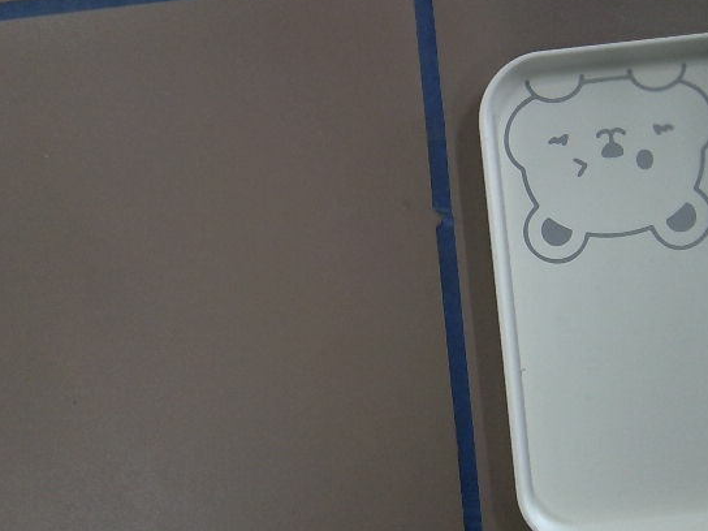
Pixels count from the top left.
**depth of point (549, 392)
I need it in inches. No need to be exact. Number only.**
13

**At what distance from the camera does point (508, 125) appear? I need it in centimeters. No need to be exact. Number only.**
33

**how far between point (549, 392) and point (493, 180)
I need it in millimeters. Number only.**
120

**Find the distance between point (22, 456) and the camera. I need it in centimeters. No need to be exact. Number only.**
34

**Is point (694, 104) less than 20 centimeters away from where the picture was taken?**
no

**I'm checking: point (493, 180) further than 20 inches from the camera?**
no

